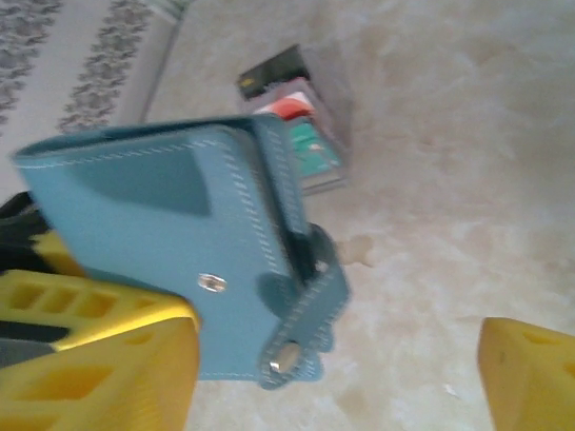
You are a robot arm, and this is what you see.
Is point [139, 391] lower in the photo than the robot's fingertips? yes
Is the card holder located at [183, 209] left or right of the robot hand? left
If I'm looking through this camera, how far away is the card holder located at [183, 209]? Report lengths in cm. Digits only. 11.6
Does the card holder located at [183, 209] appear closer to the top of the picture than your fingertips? yes
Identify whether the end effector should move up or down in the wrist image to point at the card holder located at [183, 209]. up
